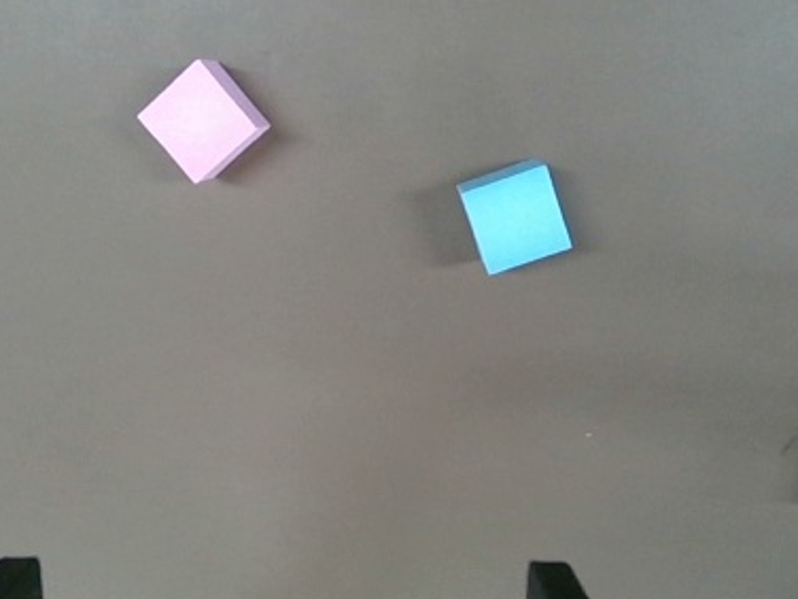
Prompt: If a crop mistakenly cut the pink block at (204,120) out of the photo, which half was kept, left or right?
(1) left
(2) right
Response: (2) right

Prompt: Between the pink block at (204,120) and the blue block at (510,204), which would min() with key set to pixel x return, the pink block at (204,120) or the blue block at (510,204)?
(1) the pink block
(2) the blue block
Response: (1) the pink block

